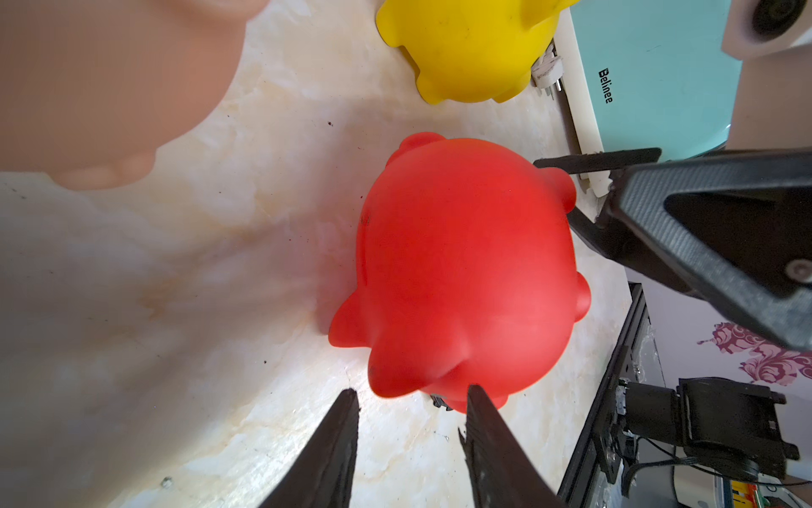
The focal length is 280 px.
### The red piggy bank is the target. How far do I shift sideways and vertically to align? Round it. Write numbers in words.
two centimetres to the right; three centimetres up

